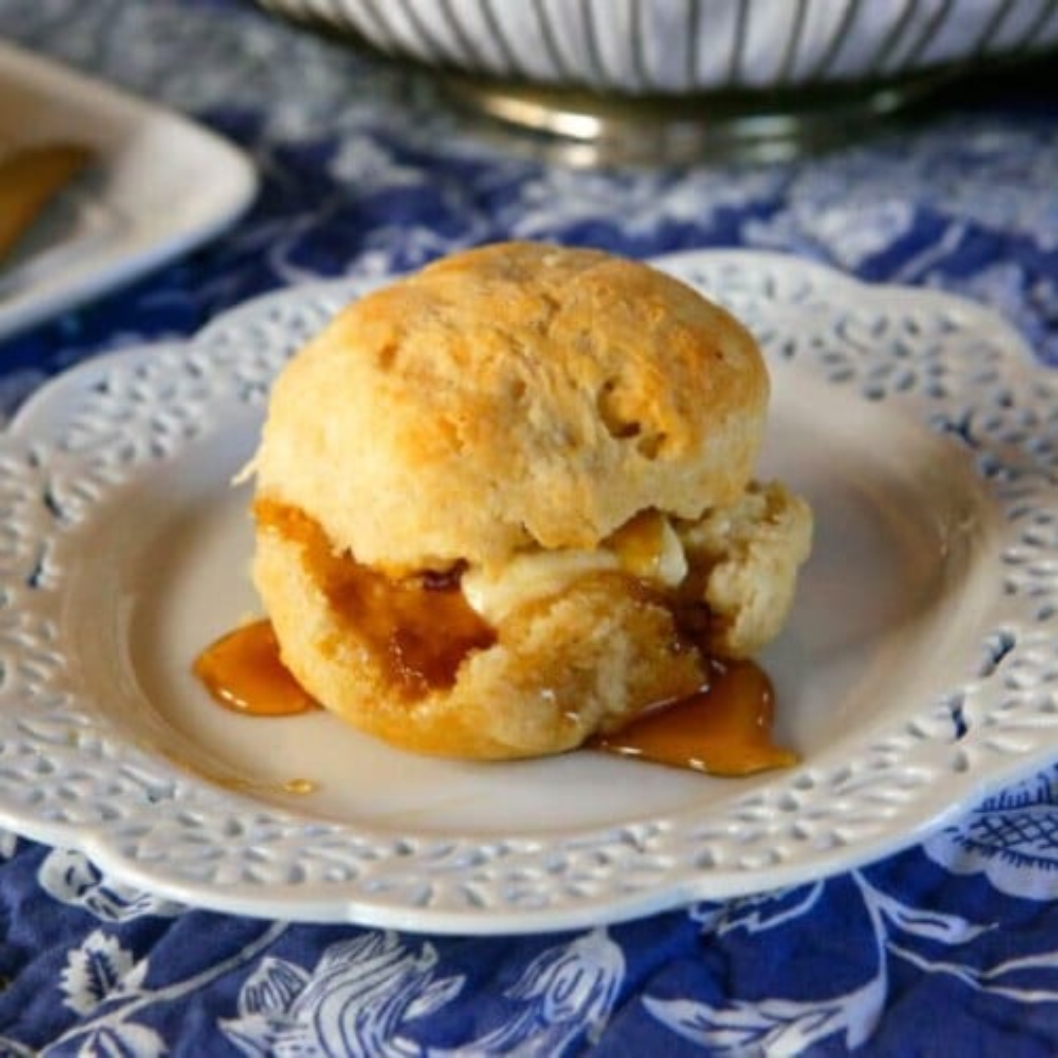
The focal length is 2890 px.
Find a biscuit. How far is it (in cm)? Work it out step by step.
Position in the image: (521, 502)
Endpoints: (263, 595), (762, 413)
Span in the image = sqrt((762 - 263)**2 + (595 - 413)**2) = 531 px
Physical span ~ 6.7 cm
Depth = focal length * physical span / span in the image = 2890 * 6.7 / 531 = 36.5 cm
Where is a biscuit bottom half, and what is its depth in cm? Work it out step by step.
Position in the image: (525, 652)
Endpoints: (284, 657), (788, 606)
Span in the image = sqrt((788 - 284)**2 + (657 - 606)**2) = 507 px
Physical span ~ 6.4 cm
Depth = focal length * physical span / span in the image = 2890 * 6.4 / 507 = 36.5 cm
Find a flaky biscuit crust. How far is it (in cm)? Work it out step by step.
Position in the image: (513, 409)
Endpoints: (259, 451), (762, 371)
Span in the image = sqrt((762 - 259)**2 + (451 - 371)**2) = 509 px
Physical span ~ 6.4 cm
Depth = focal length * physical span / span in the image = 2890 * 6.4 / 509 = 36.3 cm
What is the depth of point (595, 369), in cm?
36.3
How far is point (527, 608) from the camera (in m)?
0.361
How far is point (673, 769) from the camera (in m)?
0.359
